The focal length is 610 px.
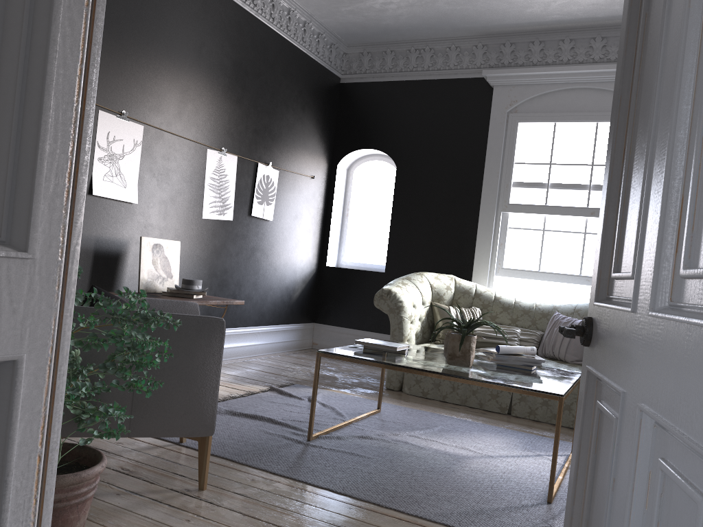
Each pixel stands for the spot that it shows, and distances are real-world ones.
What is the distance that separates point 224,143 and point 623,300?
5.13m

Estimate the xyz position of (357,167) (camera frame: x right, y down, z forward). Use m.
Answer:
(0.08, -1.44, 8.08)

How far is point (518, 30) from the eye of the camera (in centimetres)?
673

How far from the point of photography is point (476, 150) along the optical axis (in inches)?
279

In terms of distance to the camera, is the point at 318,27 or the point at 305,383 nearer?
the point at 305,383

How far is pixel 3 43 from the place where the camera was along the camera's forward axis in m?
0.94

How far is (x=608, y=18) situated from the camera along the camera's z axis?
245 inches

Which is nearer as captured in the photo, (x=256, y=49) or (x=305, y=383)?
(x=305, y=383)

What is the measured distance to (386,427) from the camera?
13.9ft

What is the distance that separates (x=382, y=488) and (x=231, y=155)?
4.02 metres

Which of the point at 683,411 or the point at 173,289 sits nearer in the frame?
the point at 683,411

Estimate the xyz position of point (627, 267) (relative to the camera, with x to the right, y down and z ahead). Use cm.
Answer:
(62, -2, 137)

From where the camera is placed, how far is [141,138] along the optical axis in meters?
5.01

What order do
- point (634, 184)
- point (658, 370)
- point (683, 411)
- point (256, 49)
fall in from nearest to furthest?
point (683, 411)
point (658, 370)
point (634, 184)
point (256, 49)

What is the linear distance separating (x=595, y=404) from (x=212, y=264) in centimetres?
490

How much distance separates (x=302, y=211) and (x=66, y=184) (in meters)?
6.40

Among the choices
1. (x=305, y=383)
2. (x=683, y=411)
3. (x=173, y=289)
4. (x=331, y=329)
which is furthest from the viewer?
(x=331, y=329)

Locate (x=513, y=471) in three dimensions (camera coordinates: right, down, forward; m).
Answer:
(0.95, 1.15, 3.58)

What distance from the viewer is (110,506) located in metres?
2.51

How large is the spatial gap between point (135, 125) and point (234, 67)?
1454 mm

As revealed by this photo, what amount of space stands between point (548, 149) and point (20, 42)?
20.9 ft

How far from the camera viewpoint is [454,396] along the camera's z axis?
17.5 ft

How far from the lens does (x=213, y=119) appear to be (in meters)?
5.78
